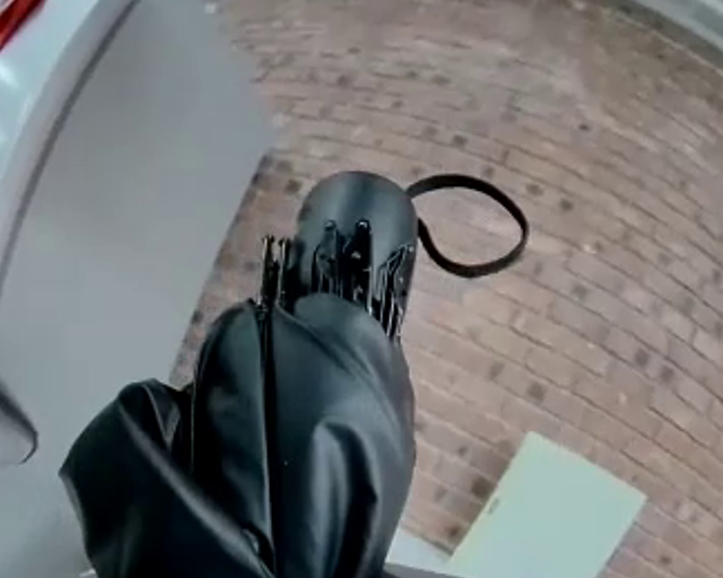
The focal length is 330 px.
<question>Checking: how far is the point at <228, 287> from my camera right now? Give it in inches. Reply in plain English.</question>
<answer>The estimated depth of the point at <228, 287> from the camera is 33.6 inches.</answer>
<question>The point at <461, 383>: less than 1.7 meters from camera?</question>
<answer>Yes.</answer>
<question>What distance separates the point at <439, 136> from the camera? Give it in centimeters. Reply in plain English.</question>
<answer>Seen from the camera, the point at <439, 136> lies at a depth of 86.8 centimeters.</answer>
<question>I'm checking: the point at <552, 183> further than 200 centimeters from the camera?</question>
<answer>No.</answer>
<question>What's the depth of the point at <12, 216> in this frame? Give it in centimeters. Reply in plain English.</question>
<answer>The estimated depth of the point at <12, 216> from the camera is 30.0 centimeters.</answer>
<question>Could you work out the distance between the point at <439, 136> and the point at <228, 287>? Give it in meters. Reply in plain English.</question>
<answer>The segment joining the point at <439, 136> and the point at <228, 287> has a length of 0.650 meters.</answer>
